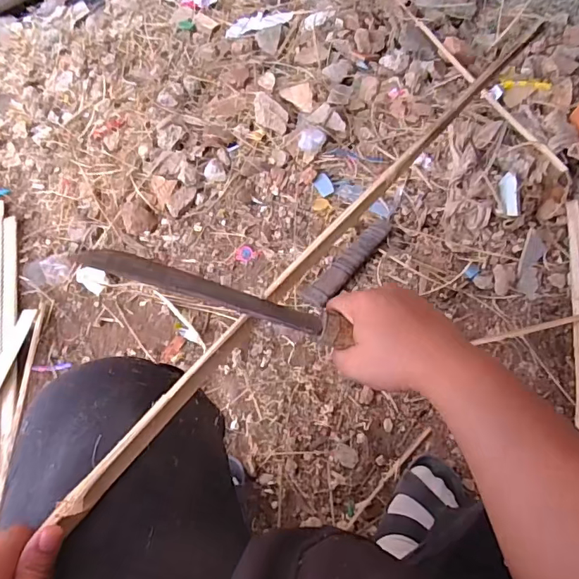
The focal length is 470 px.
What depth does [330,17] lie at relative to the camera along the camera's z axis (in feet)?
4.103

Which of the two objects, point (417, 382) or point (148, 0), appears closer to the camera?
point (417, 382)

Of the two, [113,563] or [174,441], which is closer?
[113,563]

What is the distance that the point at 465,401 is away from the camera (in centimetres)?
32.7

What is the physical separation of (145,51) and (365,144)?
687 mm

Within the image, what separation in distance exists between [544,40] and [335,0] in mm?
558

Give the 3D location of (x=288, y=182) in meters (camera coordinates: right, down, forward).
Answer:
(-0.002, -0.236, 1.032)

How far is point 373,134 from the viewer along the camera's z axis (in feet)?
3.484

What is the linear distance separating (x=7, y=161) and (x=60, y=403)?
1006mm

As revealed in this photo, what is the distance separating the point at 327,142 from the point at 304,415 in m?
0.614

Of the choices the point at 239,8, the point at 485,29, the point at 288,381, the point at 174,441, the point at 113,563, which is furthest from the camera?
the point at 239,8

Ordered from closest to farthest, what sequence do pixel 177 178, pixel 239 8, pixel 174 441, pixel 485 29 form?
pixel 174 441 < pixel 177 178 < pixel 485 29 < pixel 239 8

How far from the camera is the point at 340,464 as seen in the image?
2.467ft

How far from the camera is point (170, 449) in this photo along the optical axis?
38.6 centimetres

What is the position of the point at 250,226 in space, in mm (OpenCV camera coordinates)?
(-84, -135, 1006)

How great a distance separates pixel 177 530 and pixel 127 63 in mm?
1241

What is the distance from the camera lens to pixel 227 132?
3.612 feet

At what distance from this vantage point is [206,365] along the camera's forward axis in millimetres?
396

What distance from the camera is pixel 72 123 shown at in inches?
46.74

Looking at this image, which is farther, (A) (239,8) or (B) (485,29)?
(A) (239,8)

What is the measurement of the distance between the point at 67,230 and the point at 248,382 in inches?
21.52

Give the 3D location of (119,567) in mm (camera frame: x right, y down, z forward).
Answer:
(-123, 200, 338)

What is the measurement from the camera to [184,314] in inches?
35.53
